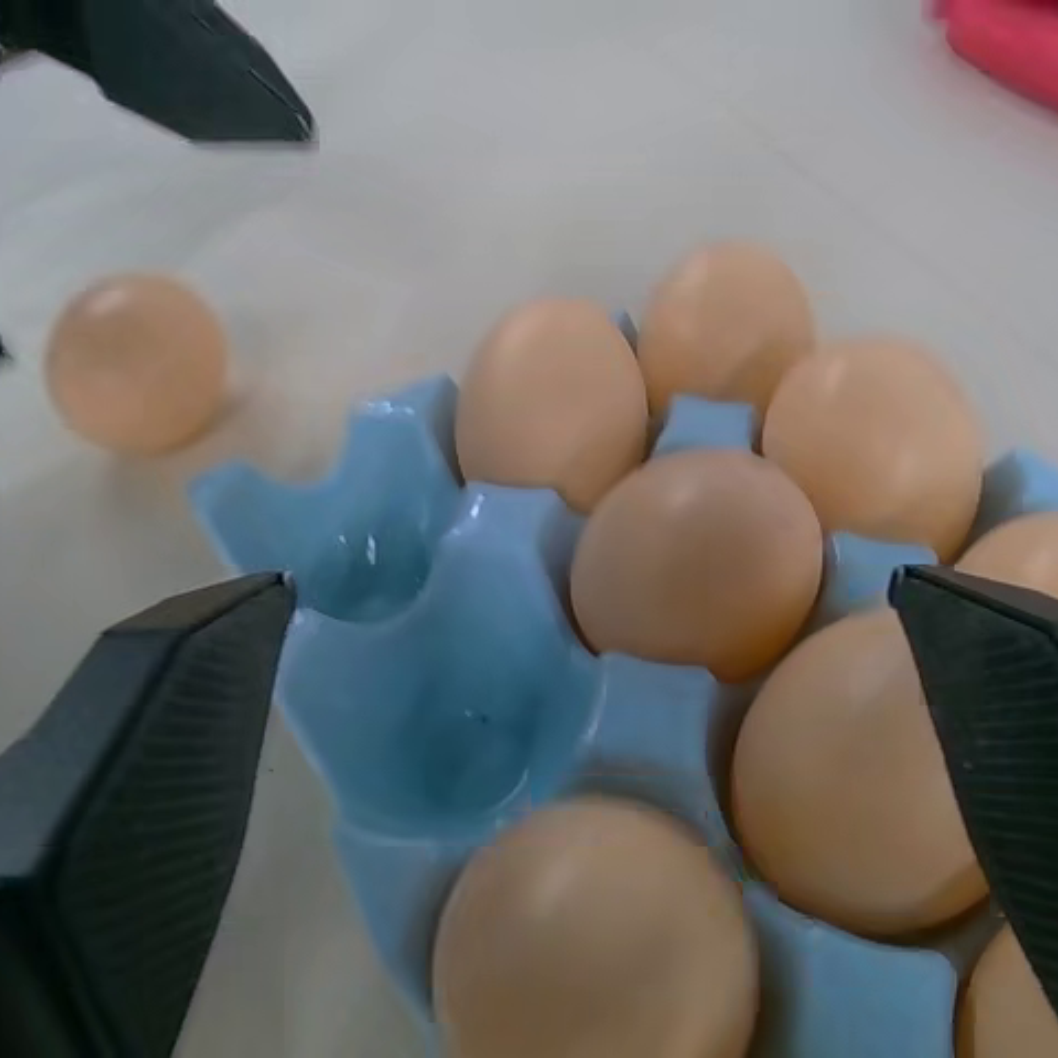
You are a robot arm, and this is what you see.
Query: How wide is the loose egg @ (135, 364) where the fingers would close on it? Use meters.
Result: That'd be about 0.044 m.
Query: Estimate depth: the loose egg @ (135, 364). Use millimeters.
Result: Close to 209 mm.
